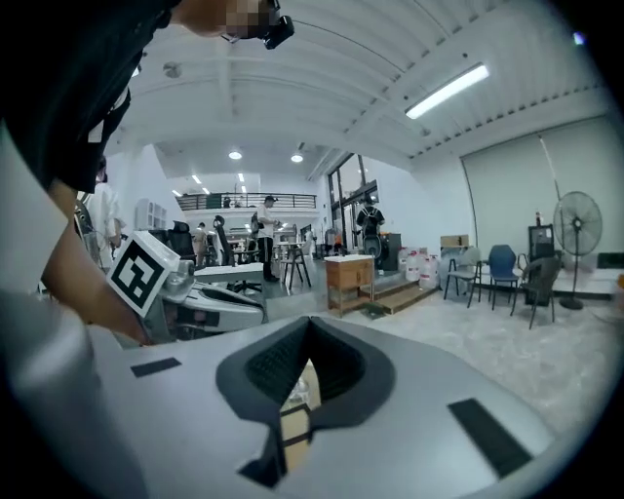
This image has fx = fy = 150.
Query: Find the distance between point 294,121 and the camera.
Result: 1.85 m
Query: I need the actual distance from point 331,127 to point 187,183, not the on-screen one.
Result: 7.65 m
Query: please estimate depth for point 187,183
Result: 5.77 m
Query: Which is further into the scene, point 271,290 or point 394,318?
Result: point 271,290
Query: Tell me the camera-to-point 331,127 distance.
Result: 2.04 m
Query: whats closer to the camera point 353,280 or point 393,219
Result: point 353,280
